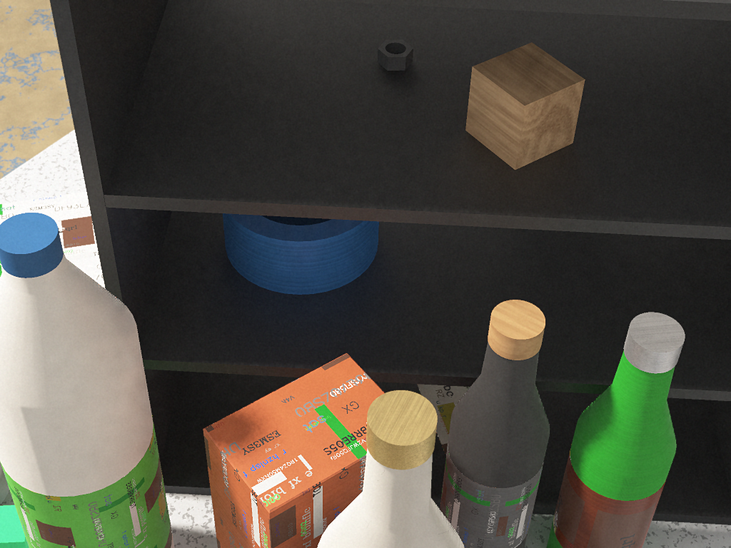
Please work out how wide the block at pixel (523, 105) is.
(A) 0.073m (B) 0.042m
(A) 0.073m
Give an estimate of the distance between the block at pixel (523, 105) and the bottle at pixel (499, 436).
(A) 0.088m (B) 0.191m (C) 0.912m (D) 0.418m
(B) 0.191m
